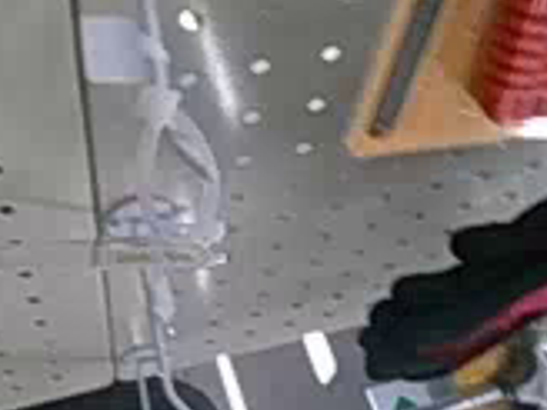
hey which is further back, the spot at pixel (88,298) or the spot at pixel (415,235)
spot at pixel (415,235)
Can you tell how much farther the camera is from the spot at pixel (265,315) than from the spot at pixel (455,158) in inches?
3.3
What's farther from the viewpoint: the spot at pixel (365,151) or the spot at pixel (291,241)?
spot at pixel (291,241)
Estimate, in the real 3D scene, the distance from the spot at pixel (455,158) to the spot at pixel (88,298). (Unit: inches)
8.2
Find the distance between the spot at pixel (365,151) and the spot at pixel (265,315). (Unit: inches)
11.9
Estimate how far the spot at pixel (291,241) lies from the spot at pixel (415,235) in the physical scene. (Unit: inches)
3.4
